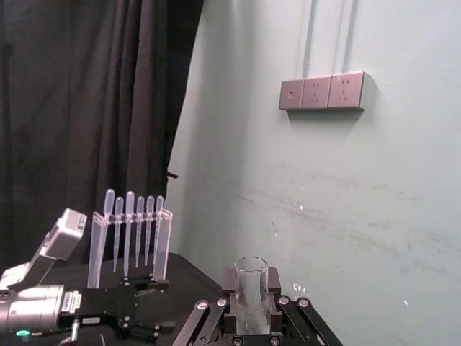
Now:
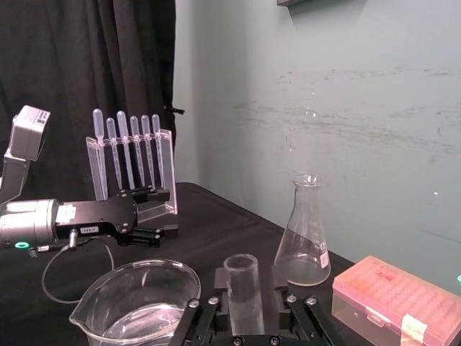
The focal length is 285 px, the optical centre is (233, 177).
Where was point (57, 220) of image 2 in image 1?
[63, 309]
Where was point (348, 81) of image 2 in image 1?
[334, 186]
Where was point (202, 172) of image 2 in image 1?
[184, 236]
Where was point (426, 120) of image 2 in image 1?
[399, 234]
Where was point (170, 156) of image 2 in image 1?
[167, 235]
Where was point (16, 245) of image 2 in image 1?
[17, 333]
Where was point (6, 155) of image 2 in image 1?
[41, 253]
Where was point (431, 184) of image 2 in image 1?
[402, 293]
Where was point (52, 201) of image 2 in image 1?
[61, 288]
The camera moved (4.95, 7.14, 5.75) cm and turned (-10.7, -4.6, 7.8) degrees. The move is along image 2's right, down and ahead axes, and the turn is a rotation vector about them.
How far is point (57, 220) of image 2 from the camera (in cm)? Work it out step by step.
In image 1: (63, 309)
Lens distortion: small
Corrected for the turn = (63, 309) rotated by (10.7, 4.6, -7.8) degrees = (117, 263)
Disparity in x = 117 - 57 = 60 px
Pixels from centre = 117 - 233 = -116 px
Depth = (focal length * move right - pixels from centre * move ahead) / disparity = (285 * 4.95 - (-116) * 5.75) / 60 = (1410.75 - (-667)) / 60 = 2077.75 / 60 = 34.6 cm
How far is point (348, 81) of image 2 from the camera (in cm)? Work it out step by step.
In image 1: (334, 186)
Lens distortion: small
Corrected for the turn = (334, 186) rotated by (10.7, 4.6, -7.8) degrees = (359, 116)
Disparity in y = 116 - 81 = 35 px
Pixels from centre = 116 - 177 = -61 px
Depth = (focal length * move down - pixels from centre * move ahead) / disparity = (285 * 7.14 - (-61) * 5.75) / 35 = (2034.9 - (-350.75)) / 35 = 2385.65 / 35 = 68.2 cm
